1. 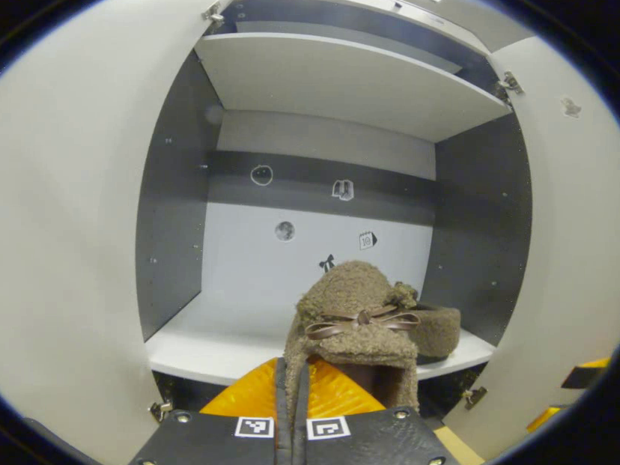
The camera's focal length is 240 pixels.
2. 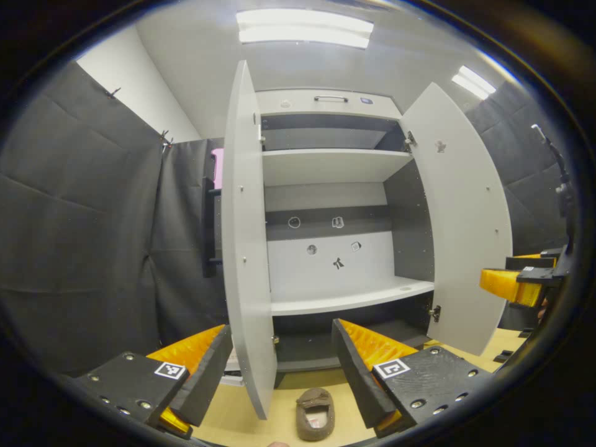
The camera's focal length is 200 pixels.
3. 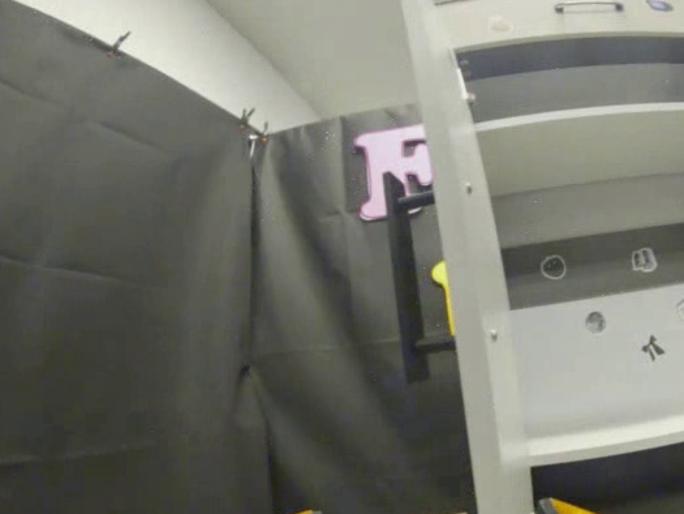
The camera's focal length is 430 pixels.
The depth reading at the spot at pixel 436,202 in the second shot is 18.5 inches.
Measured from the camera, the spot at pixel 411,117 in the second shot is 19.4 inches away.
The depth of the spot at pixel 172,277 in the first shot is 12.4 inches.
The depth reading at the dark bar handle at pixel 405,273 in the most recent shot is 10.3 inches.
